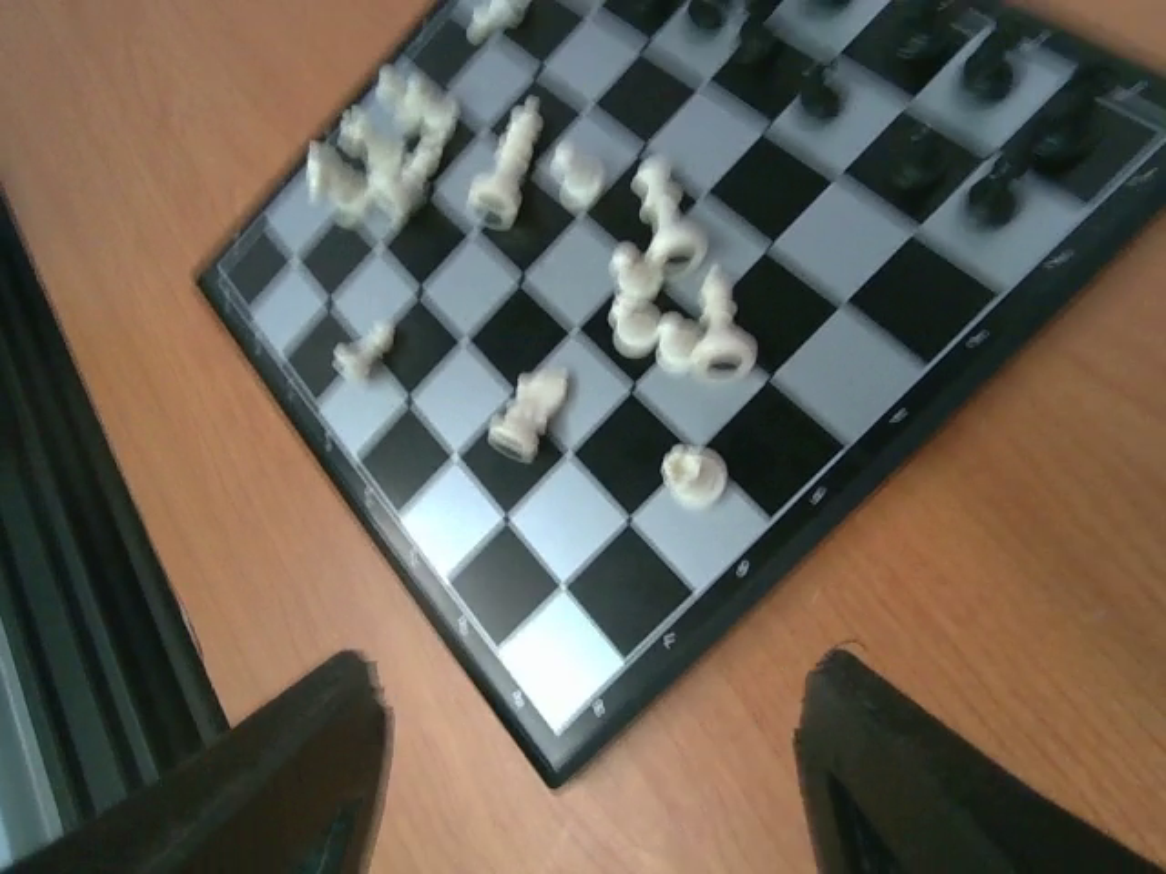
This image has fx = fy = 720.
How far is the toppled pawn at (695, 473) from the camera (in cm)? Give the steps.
Actual span ≈ 1.9 cm
Endpoints: (673, 496), (715, 453)
Span in pixels = √((715 − 673)² + (496 − 453)²) = 60 px
Distance = focal length × actual span / span in pixels = 720 × 1.9 / 60 = 22.8 cm
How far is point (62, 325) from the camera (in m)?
0.39
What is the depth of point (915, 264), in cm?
21.8
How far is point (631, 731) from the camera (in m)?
0.23
